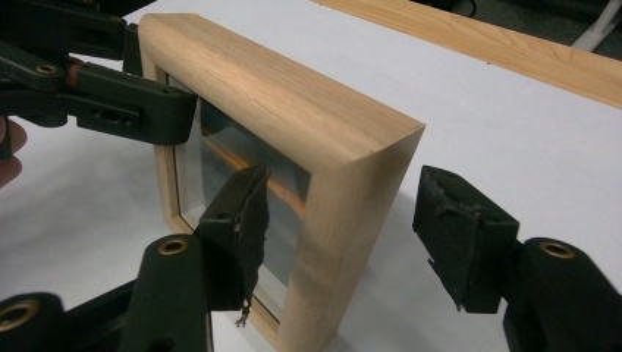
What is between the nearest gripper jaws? one side of a wooden frame
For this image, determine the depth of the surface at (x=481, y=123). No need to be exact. 0.23 m.
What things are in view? wooden frame, black gripper jaws, white tabletop, fingertips
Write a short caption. Open black gripper jaws sit on either side of a light wooden frame standing on a white table.
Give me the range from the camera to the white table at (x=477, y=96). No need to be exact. 0.25 m.
